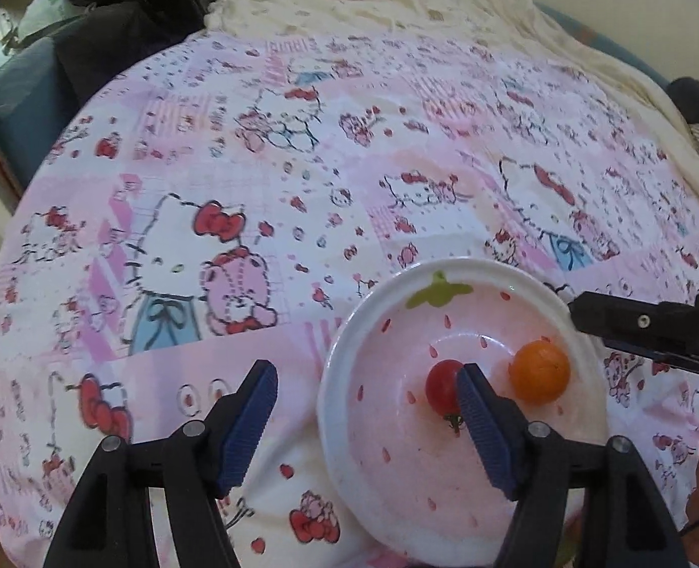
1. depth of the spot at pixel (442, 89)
34.4 cm
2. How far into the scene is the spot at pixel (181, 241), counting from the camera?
20.2 cm
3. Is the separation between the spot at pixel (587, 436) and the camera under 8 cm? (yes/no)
No
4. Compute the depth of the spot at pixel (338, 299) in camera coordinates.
19.0 cm
